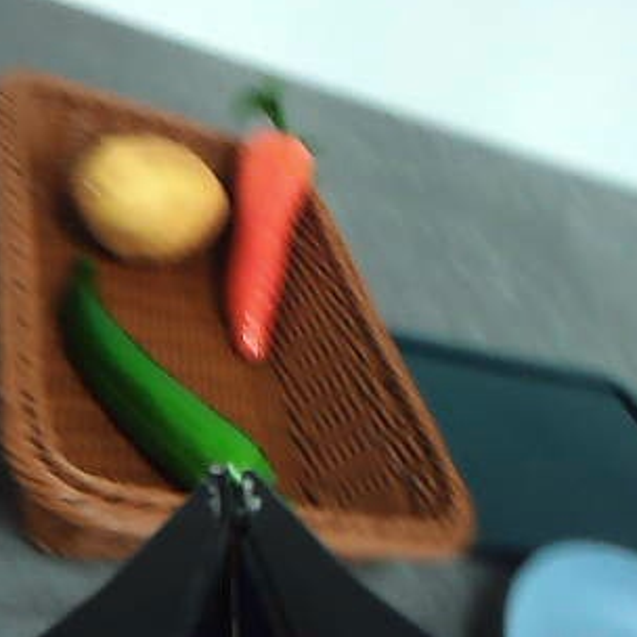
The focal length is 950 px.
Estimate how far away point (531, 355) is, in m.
0.662
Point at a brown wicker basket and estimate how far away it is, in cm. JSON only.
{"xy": [24, 474], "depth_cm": 29.9}
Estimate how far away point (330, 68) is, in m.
0.883
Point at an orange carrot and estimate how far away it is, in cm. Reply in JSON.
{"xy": [267, 235], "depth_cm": 50.3}
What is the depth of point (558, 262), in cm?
81.3
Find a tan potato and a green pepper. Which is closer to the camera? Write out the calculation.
Tan potato: at (145, 200), depth ≈ 46.1 cm
Green pepper: at (149, 392), depth ≈ 39.0 cm
Comparison: 39.0 < 46.1
Closer: green pepper
